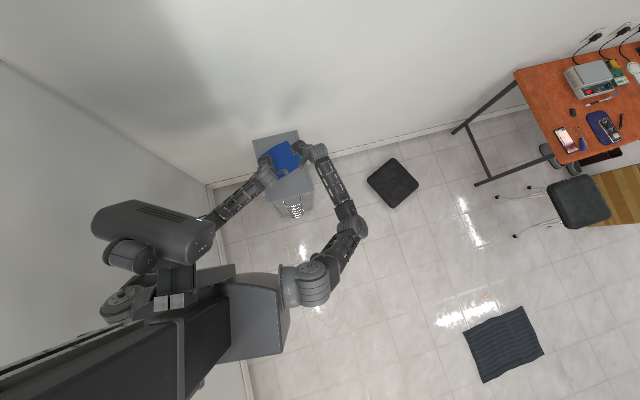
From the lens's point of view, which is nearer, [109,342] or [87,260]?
[109,342]

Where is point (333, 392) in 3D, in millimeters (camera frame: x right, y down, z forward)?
(98, 1391, 1629)

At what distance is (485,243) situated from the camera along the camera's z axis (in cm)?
191.1

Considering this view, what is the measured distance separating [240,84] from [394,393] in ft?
7.219

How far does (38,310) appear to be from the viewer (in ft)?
1.799

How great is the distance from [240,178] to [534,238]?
8.377 ft

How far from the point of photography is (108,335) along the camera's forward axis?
254 mm

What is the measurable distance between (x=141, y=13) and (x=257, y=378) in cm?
206.1

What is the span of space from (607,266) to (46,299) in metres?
3.425

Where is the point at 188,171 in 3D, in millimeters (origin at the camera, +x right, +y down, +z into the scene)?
(-888, -192, 1522)

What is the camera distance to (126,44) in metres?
0.668

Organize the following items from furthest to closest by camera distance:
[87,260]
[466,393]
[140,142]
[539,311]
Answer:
[539,311] → [466,393] → [140,142] → [87,260]

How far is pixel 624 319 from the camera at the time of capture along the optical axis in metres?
1.828

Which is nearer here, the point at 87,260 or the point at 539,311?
the point at 87,260

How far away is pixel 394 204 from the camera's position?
188.6 cm

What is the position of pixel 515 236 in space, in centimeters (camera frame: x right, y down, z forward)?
(165.4, 30.9, 190.7)

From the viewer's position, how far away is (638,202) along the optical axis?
1.653m

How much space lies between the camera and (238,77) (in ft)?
2.941

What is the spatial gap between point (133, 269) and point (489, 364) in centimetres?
237.8

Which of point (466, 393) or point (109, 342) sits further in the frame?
point (466, 393)

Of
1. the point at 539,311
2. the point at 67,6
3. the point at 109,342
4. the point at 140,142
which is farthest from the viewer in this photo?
the point at 539,311

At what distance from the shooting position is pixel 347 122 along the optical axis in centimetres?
149.5

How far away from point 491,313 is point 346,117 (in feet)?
6.221
